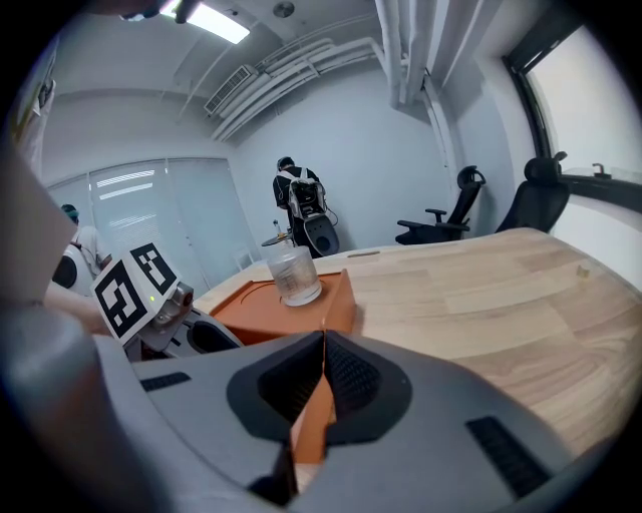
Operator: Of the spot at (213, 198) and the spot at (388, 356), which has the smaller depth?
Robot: The spot at (388, 356).
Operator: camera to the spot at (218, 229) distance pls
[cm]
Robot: Around 200.9 cm.
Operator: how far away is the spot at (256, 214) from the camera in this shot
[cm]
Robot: Around 245.2 cm.
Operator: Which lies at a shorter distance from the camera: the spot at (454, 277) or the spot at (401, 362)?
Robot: The spot at (401, 362).
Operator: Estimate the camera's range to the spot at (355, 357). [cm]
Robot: Around 7.3 cm.
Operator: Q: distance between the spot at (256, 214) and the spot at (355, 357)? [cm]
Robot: Around 276.9 cm.
